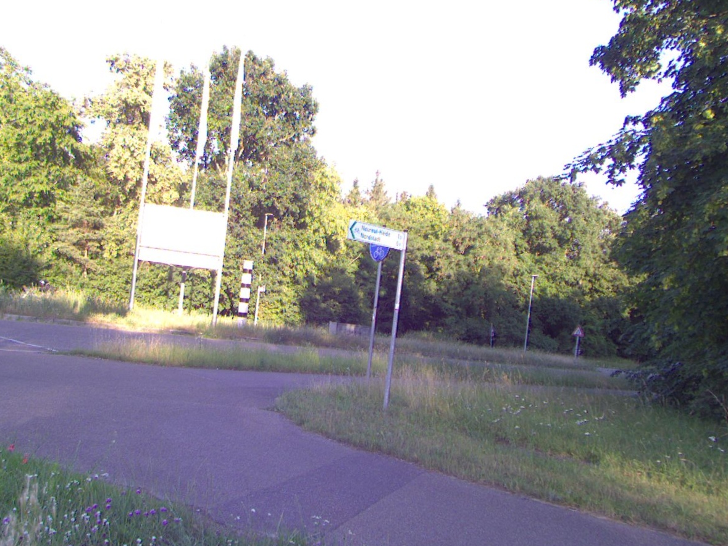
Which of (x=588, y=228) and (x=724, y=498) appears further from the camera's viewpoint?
(x=588, y=228)

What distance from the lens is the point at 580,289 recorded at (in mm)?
74307

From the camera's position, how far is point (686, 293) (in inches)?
365

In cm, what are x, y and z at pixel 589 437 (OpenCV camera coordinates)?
(295, 211, 832)

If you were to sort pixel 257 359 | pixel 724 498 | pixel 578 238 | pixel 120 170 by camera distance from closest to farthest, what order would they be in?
pixel 724 498 < pixel 257 359 < pixel 120 170 < pixel 578 238

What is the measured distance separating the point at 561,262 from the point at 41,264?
58.2 metres

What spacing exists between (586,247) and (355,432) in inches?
2895

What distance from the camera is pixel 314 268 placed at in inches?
2105

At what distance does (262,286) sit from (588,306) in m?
45.7

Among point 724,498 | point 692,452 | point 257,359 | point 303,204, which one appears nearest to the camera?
point 724,498

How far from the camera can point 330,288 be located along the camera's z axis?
53455mm

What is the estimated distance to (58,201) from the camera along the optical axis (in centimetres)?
4695

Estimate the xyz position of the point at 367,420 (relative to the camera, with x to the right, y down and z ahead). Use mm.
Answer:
(34, 1864, 7929)

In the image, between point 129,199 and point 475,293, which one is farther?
point 475,293

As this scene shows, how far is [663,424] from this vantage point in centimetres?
1072

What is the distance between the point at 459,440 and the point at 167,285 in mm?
39194

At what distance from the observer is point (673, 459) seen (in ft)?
26.4

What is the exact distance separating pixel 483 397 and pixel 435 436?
13.0 ft

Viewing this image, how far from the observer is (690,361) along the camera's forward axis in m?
11.9

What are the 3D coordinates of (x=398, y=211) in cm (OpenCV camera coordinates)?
(392, -689, 7388)

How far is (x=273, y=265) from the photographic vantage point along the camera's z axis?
49154 millimetres

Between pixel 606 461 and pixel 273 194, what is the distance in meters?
41.3

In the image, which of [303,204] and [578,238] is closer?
[303,204]
